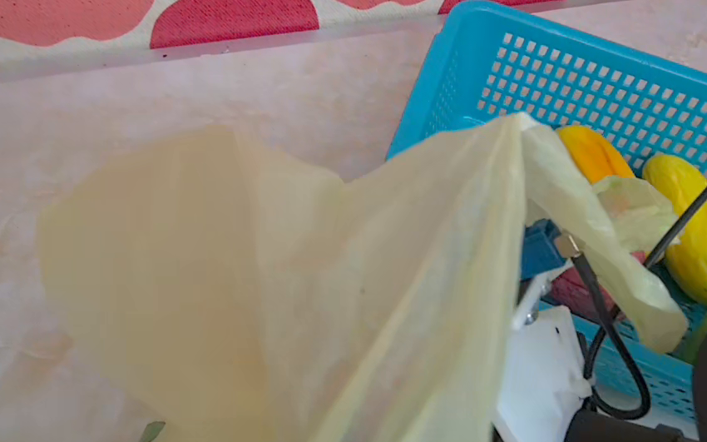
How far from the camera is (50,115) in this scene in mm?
483

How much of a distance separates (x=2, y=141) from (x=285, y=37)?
0.956 ft

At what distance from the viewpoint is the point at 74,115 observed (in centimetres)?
48.7

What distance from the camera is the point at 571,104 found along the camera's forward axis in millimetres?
514

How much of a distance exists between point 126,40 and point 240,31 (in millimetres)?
119

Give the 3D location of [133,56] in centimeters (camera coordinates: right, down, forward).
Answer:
(-23.1, -16.2, 55.6)

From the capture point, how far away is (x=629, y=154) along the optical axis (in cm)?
53.0

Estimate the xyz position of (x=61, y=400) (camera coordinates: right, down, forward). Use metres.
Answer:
(-0.191, 0.107, 0.375)

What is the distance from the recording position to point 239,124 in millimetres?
507

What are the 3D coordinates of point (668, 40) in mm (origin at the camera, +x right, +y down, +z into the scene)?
(371, -203, 656)

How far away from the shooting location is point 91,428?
1.214 feet

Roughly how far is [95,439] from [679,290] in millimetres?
445

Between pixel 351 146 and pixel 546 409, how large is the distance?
0.340 meters

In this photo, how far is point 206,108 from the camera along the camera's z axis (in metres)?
0.511

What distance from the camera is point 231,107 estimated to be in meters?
0.516

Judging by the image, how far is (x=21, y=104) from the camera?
19.06 inches
